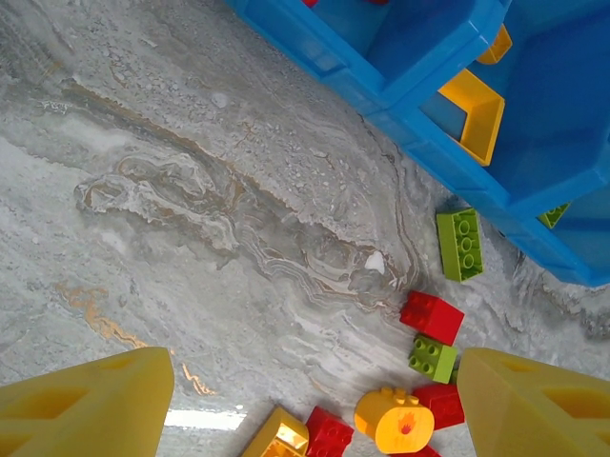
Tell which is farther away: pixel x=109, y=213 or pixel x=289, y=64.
pixel x=289, y=64
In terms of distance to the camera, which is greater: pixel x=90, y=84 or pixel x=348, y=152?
pixel x=348, y=152
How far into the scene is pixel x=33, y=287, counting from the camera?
about 0.212 meters
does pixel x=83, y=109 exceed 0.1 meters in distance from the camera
yes
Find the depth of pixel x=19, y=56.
about 0.204 meters
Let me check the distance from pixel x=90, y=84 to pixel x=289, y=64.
about 0.133 meters
